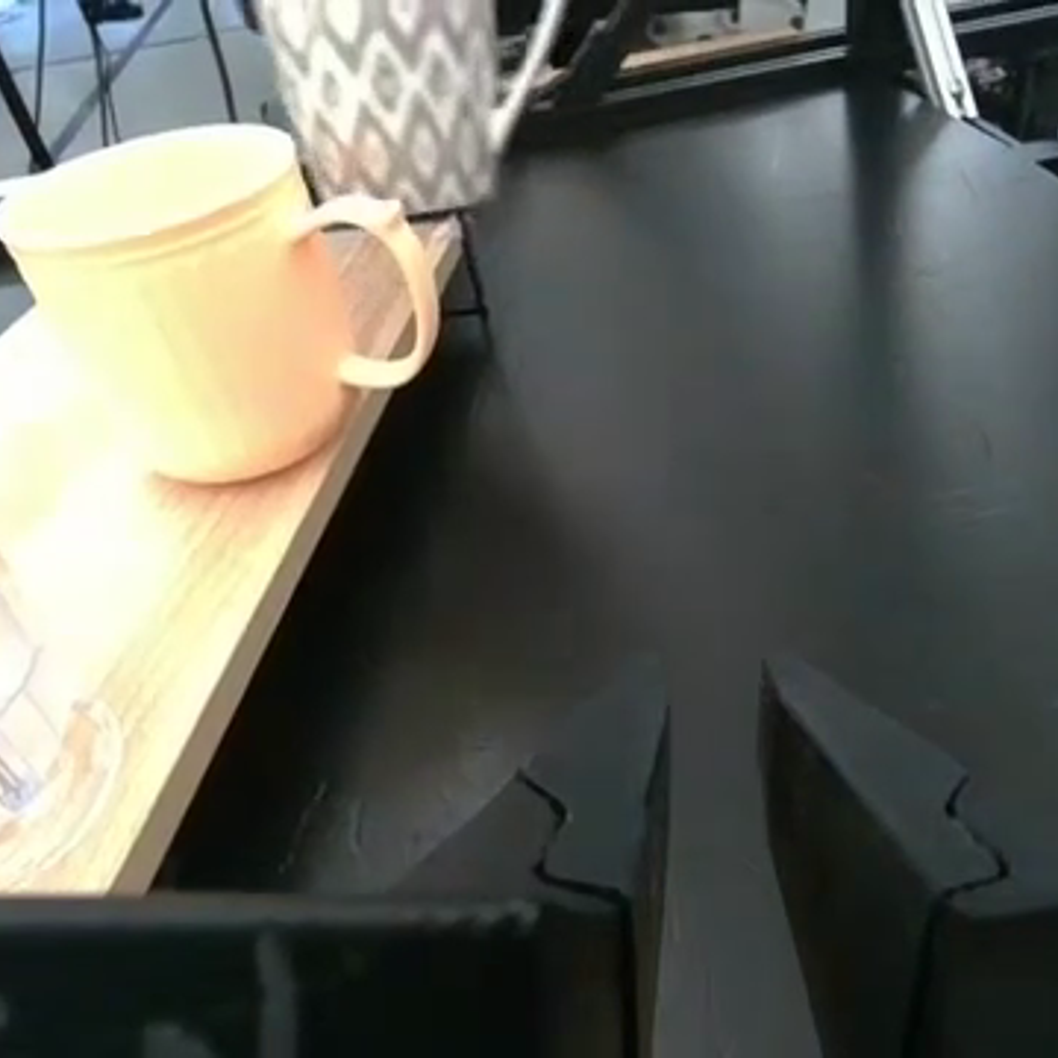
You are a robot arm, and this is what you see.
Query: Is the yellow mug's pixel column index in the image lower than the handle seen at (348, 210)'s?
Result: yes
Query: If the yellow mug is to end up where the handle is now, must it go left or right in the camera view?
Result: right
